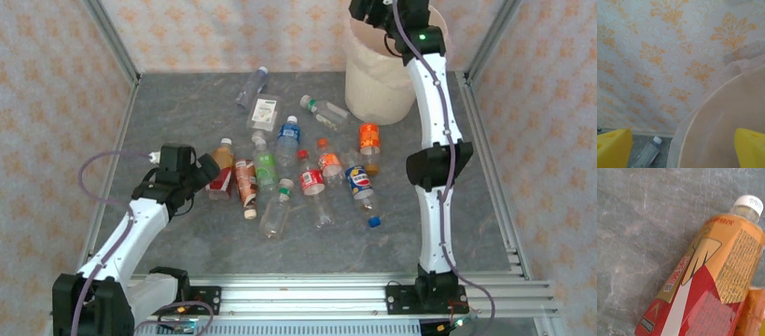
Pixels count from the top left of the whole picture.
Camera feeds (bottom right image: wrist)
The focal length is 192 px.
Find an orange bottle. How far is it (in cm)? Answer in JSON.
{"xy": [708, 289], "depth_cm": 14.5}
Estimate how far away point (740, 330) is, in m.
0.174
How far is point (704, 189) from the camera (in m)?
0.235
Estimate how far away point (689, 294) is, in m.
0.145
